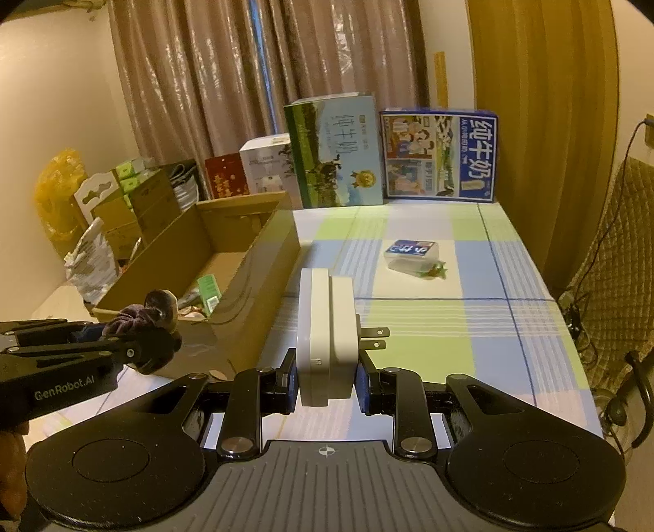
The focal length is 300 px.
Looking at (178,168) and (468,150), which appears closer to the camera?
(468,150)

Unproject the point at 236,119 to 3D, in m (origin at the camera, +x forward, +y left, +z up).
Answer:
(1.525, 0.512, 0.941)

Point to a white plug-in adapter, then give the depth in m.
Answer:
(325, 332), 0.122 m

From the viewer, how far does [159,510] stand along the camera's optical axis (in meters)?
0.035

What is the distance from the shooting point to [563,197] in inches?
27.54

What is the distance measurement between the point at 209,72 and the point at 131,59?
69.0 cm

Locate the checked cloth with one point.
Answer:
(450, 327)

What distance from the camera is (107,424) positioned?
0.054 meters

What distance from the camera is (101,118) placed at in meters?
1.396

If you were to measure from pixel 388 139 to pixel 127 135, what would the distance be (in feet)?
6.344

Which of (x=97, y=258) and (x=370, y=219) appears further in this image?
(x=97, y=258)

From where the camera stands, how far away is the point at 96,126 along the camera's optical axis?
137.2 centimetres

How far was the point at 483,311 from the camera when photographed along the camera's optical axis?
1.369 ft

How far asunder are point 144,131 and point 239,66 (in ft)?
2.733

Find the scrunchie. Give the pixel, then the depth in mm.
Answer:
(151, 317), 181 mm

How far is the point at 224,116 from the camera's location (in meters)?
1.491

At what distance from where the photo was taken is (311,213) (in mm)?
745

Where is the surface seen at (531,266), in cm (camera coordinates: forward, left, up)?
(47.2, -38.1, 3.2)

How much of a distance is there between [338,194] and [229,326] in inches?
19.67

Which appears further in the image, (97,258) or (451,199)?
(97,258)
